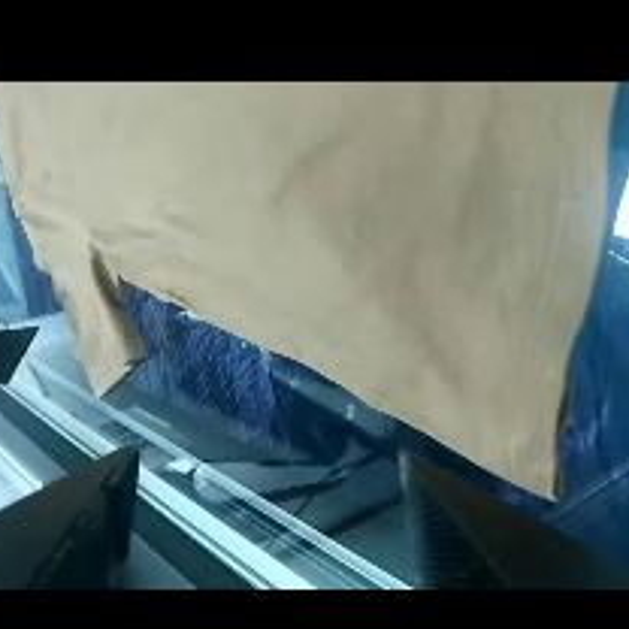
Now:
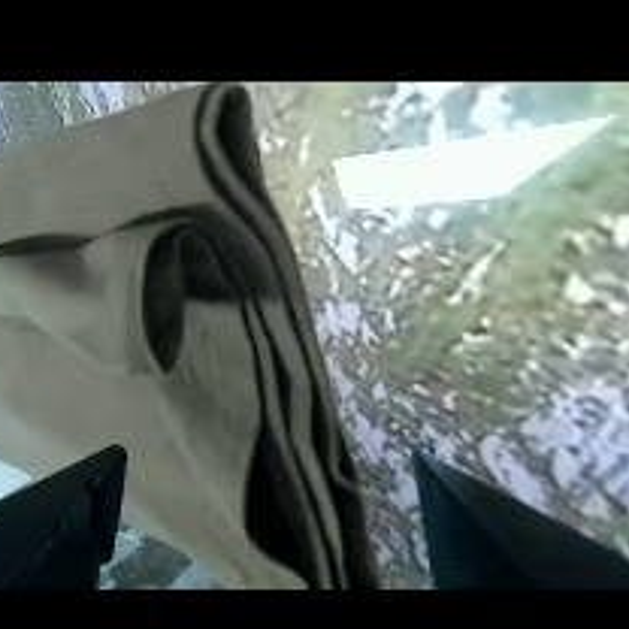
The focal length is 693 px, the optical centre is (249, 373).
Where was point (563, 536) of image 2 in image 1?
on the gripper
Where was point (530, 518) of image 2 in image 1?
on the gripper
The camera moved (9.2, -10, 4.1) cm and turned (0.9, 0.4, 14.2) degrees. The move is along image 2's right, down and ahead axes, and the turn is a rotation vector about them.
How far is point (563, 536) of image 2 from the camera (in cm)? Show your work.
Match in image 1: it moves with the camera, so can't triangulate
Depth ≈ 11.7 cm
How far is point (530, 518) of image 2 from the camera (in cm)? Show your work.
Match in image 1: it moves with the camera, so can't triangulate
Depth ≈ 12.5 cm
